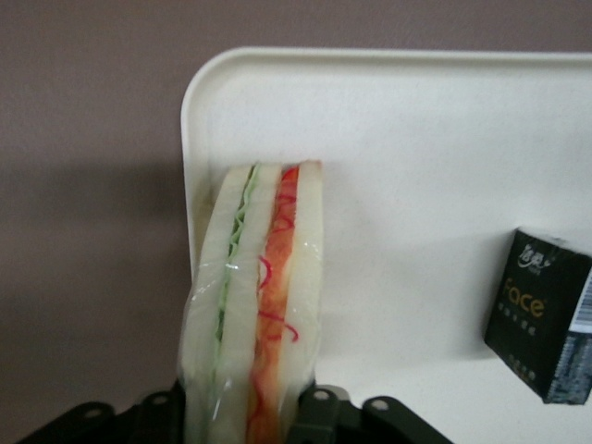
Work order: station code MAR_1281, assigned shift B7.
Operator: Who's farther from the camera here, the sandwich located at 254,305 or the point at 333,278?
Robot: The point at 333,278
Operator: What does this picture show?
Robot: A black gripper is at a wrapped sandwich on a white tray, with a dark printed box at the right.
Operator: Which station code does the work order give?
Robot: The station code is MAR_1281.
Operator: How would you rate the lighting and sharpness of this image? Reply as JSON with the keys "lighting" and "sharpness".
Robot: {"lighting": "dim", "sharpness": "slightly soft"}
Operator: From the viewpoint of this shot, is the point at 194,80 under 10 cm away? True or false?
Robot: False
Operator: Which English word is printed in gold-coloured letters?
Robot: Face
